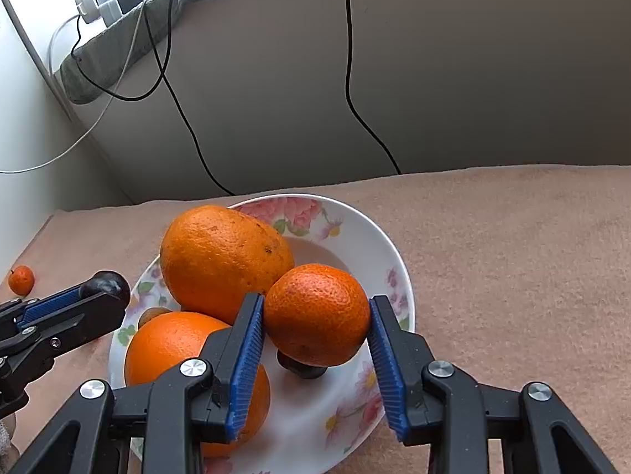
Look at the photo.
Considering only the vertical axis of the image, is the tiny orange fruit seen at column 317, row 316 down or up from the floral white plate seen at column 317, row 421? Up
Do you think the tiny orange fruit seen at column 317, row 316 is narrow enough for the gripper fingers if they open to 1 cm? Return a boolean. False
